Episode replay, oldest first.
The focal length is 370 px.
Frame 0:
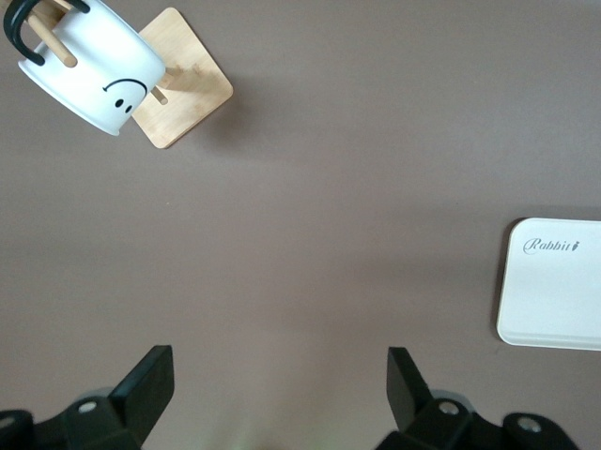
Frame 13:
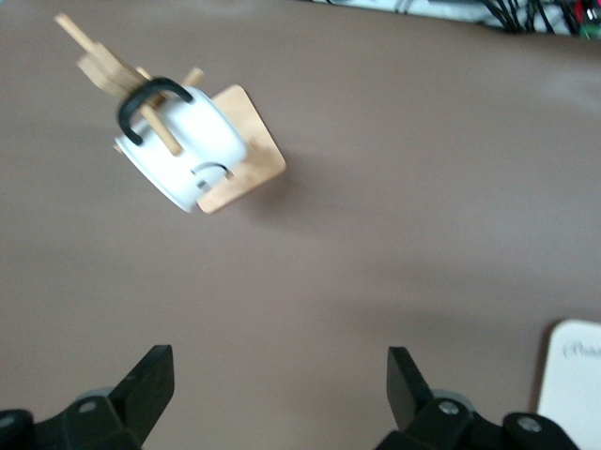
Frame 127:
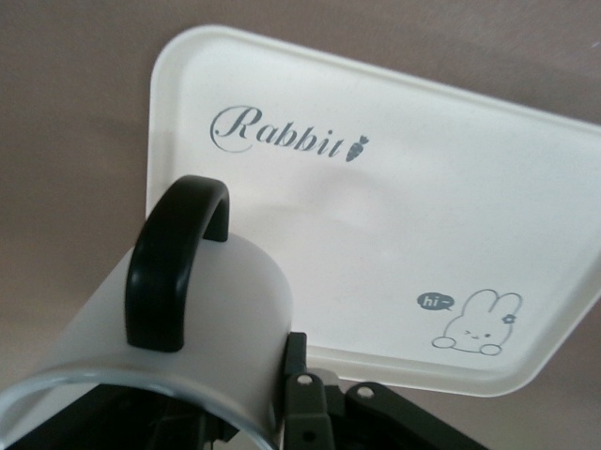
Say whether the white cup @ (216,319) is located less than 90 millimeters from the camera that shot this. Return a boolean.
False
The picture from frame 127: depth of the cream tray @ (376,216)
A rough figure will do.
~230 millimeters
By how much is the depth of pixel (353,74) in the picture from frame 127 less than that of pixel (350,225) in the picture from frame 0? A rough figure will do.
422 millimeters
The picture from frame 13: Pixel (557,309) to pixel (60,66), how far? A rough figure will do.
~935 millimeters
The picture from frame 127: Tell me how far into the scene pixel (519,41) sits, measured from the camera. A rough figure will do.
~186 millimeters
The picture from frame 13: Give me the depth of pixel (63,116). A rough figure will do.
~631 millimeters
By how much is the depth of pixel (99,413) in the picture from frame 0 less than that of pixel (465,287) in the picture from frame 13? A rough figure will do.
492 millimeters
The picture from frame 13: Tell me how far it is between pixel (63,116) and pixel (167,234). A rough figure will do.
~279 millimeters
